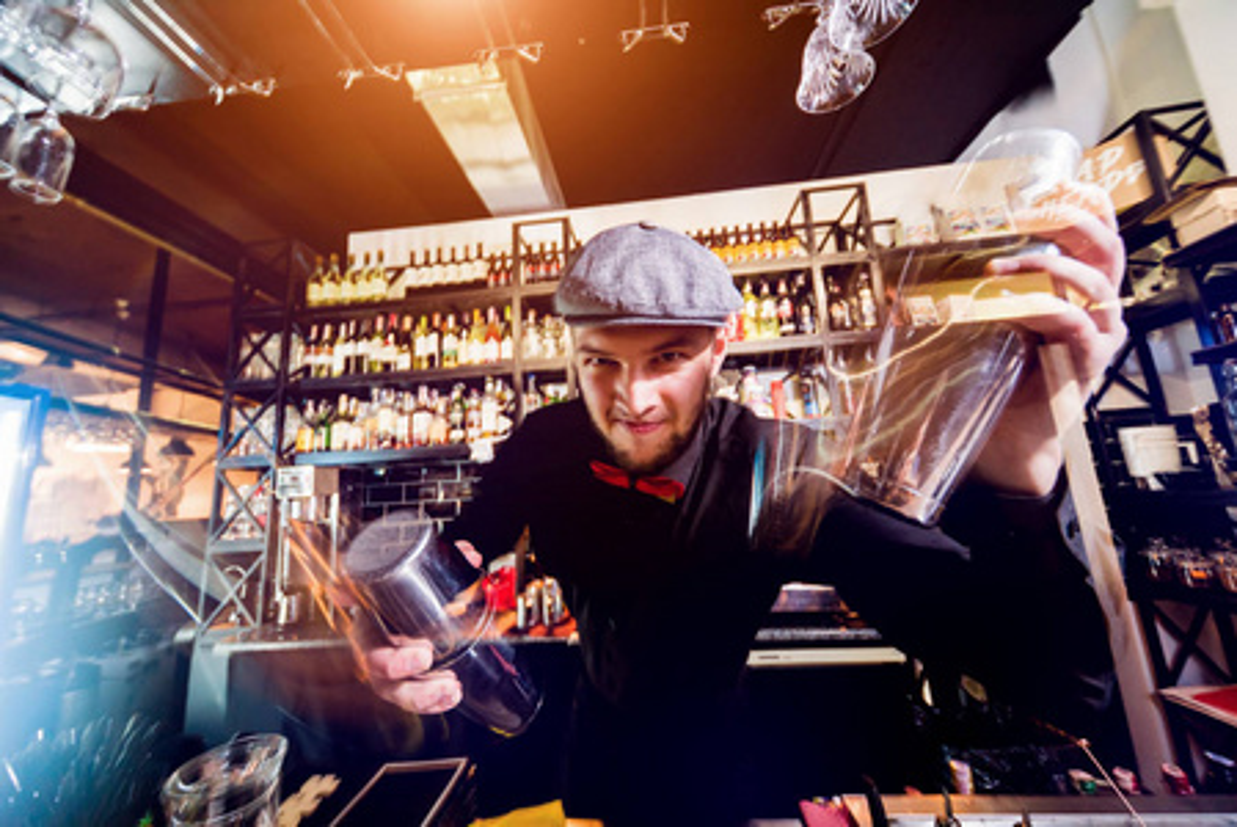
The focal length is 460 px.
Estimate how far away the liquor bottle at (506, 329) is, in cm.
313.1
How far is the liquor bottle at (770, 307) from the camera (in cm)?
296.1
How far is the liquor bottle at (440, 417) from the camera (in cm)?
303.5
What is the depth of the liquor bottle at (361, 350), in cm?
314.8
